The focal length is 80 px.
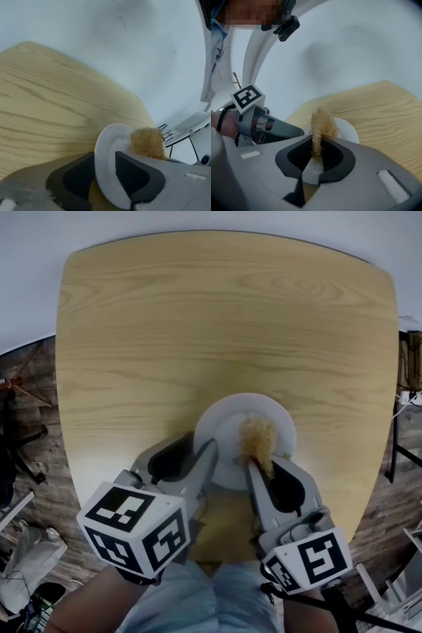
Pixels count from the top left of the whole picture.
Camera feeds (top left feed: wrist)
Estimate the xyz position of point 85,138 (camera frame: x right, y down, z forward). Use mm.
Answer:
(-29, 49, 115)

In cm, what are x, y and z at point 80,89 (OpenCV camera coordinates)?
(-5.5, -3.6, 17.6)

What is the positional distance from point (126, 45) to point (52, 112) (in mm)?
317

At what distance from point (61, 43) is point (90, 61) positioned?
117 millimetres

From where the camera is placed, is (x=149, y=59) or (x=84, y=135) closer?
(x=84, y=135)

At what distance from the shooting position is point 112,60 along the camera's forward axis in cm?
29.6

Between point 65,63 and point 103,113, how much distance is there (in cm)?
17.6

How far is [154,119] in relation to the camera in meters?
0.844

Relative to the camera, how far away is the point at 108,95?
0.771 ft

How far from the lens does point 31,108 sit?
87 millimetres

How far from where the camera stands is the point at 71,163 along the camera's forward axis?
0.188 ft

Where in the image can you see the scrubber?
(148, 142)

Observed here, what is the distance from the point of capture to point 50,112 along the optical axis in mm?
102

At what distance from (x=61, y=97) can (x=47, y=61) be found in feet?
0.382

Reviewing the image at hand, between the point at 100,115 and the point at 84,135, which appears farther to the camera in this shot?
the point at 100,115

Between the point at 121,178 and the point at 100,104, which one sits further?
the point at 100,104

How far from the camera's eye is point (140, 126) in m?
0.250

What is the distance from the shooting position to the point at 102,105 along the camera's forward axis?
0.192 meters

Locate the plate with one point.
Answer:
(107,142)
